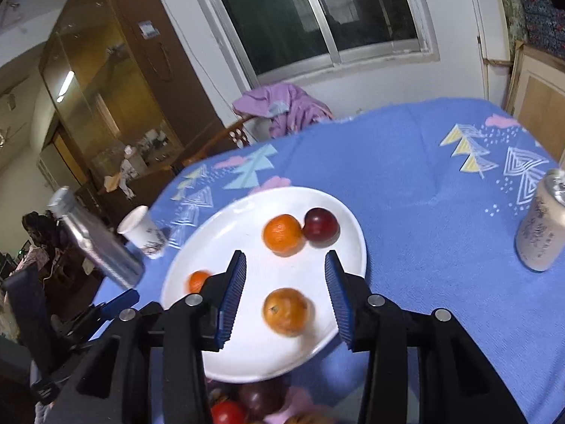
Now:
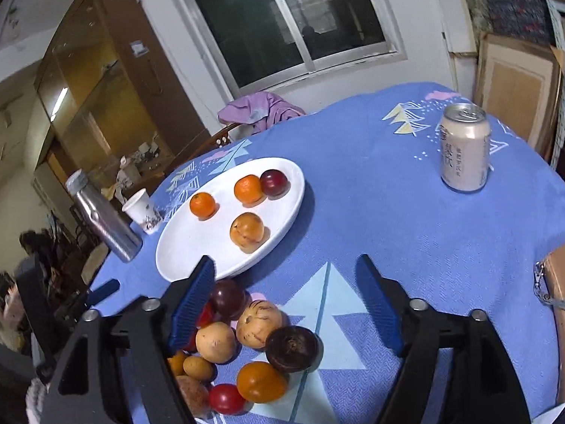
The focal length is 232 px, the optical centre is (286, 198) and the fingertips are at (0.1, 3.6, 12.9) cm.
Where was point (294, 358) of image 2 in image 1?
out of view
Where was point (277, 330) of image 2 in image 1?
out of view
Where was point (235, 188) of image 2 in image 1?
[265, 232]
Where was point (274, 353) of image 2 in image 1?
out of view
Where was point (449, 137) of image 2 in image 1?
[546, 218]
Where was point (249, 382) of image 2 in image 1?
out of view
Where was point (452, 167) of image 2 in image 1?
[536, 247]
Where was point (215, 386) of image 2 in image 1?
out of view
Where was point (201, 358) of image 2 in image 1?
out of view
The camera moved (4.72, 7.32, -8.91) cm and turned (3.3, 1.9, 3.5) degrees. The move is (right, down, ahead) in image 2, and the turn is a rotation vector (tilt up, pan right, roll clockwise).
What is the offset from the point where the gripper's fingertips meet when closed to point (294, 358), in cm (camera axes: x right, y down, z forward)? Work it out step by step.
In image 1: out of view, so can't triangulate
Estimated depth: about 14.3 cm
Right of the camera: about 0.6 cm
Down from the camera: about 12.0 cm
From the fingertips = (right, down, depth) - fingertips = (0.6, 12.0, 14.3) - (0.1, 3.6, 12.9) = (0.5, 8.4, 1.4) cm
Is that point where the fingertips would close? no
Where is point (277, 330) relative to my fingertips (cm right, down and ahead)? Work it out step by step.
In image 1: out of view, so can't triangulate
Estimated depth: about 16.4 cm
Right of the camera: about -0.7 cm
Down from the camera: about 10.6 cm
From the fingertips = (right, down, depth) - fingertips = (-0.7, 10.6, 16.4) - (0.1, 3.6, 12.9) = (-0.8, 7.0, 3.5) cm
Is that point where the fingertips would close? no
